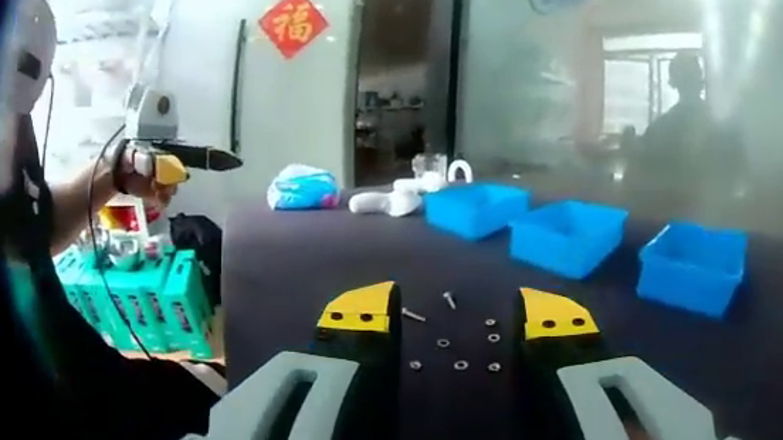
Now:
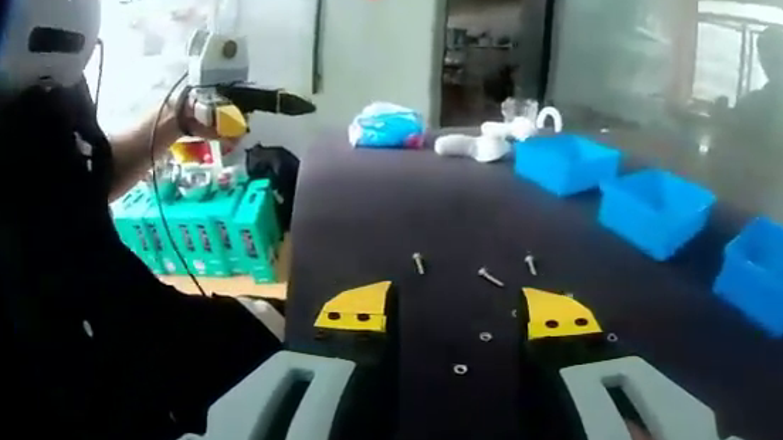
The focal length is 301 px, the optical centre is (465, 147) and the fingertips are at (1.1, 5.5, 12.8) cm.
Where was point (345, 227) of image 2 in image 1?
[270, 282]
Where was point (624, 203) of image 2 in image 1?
[535, 235]
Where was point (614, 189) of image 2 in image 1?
[525, 224]
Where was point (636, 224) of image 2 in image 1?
[548, 252]
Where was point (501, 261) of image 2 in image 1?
[421, 300]
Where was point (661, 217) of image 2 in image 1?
[574, 241]
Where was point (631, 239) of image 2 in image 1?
[545, 265]
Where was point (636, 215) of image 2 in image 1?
[547, 243]
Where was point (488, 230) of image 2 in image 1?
[406, 274]
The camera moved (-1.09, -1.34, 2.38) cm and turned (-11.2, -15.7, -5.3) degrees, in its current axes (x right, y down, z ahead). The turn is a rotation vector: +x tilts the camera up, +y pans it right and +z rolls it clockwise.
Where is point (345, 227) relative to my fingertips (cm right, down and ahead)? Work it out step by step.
Match in image 1: (270, 282)
Lens distortion: too large to triangulate
Estimated depth ≈ 29.5 cm
Right of the camera ≈ -12.8 cm
Down from the camera ≈ 8.5 cm
Offset = (right, down, depth) − fingertips = (-12.8, 8.5, 29.5) − (1.1, 5.5, 12.8) = (-13.9, 3.0, 16.7) cm
Between the fingers? no
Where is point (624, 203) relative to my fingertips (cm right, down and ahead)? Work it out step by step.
Match in image 1: (535, 235)
Lens distortion: too large to triangulate
Estimated depth ≈ 30.5 cm
Right of the camera ≈ 18.2 cm
Down from the camera ≈ 6.4 cm
Offset = (right, down, depth) − fingertips = (18.2, 6.4, 30.5) − (1.1, 5.5, 12.8) = (17.1, 0.9, 17.7) cm
Between the fingers? no
